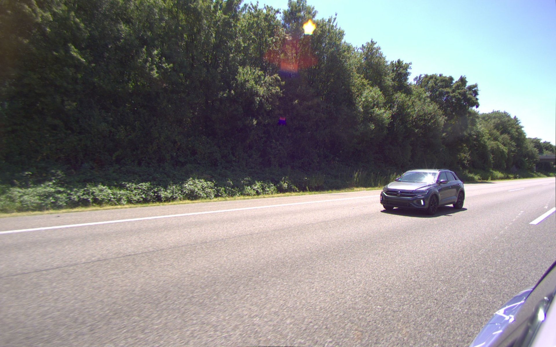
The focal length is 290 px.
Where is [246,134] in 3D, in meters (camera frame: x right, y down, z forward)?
(-2.11, -2.63, 21.68)

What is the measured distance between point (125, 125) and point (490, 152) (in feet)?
211

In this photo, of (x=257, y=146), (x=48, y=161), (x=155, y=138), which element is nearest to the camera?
(x=48, y=161)

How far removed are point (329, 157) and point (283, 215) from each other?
19849 millimetres

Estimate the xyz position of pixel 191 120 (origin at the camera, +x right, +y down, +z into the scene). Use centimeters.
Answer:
(-602, -350, 2101)

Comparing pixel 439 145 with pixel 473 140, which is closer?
pixel 439 145

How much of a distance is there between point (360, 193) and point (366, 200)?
14.7 feet

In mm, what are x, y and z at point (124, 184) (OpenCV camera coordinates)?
(-7105, 658, 13593)

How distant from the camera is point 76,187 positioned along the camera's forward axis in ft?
40.5

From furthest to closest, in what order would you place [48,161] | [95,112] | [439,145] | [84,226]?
1. [439,145]
2. [95,112]
3. [48,161]
4. [84,226]

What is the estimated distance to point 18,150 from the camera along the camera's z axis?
13017 mm

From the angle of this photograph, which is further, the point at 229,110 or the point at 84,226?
the point at 229,110

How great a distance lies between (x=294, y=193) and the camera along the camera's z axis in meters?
17.2

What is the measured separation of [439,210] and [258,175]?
12.6 metres

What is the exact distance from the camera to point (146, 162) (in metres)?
16.6

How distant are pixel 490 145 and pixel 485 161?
3021 mm

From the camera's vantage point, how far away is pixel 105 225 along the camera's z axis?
7419mm

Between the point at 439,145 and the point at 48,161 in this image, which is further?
the point at 439,145

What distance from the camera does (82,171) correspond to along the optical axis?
13688 mm

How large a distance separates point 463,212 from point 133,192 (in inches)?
530

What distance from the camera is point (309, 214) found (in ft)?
31.1

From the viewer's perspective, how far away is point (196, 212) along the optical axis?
1005cm

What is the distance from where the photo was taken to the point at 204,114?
2167 cm
